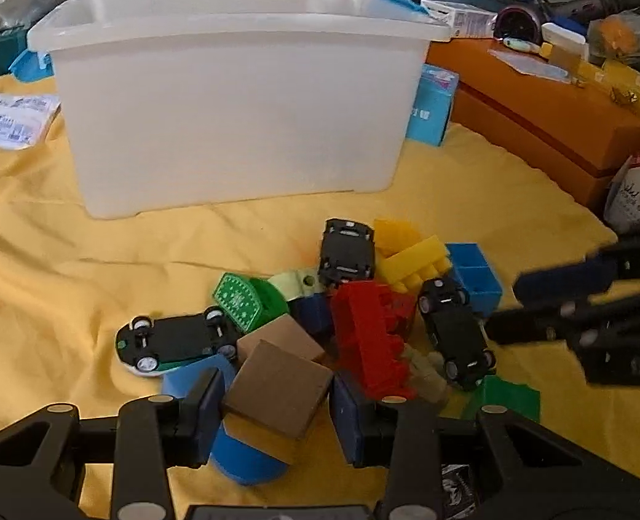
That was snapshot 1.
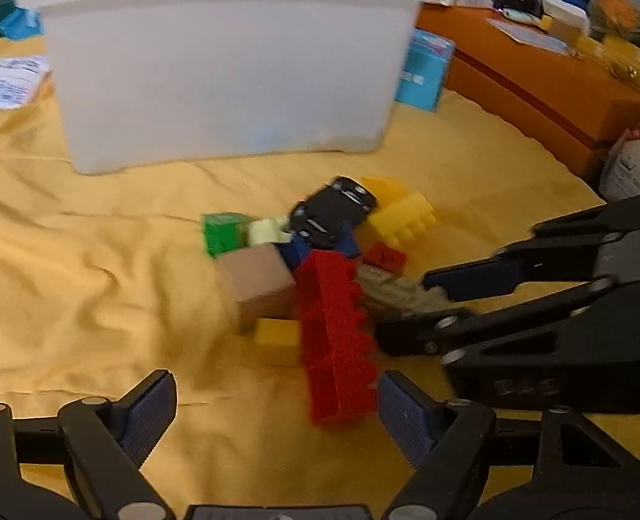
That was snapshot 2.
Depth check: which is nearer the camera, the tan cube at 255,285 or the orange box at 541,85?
The tan cube
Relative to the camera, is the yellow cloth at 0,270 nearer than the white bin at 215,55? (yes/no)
Yes
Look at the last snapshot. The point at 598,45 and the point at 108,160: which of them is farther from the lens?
The point at 598,45
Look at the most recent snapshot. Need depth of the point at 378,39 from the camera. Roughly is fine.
Approximately 281 mm
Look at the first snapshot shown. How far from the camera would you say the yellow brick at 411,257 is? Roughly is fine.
Approximately 262 mm
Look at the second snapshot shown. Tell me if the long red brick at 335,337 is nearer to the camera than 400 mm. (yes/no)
Yes
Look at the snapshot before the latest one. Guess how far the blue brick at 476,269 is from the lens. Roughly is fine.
Approximately 263 mm
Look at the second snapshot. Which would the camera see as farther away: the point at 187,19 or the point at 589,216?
The point at 187,19
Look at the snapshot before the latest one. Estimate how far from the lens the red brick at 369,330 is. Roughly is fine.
Approximately 193 mm
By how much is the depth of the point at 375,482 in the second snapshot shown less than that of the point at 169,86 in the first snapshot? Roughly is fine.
77 mm
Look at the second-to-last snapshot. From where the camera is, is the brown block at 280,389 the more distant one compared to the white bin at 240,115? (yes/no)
No
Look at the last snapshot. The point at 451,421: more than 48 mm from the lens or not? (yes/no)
Yes
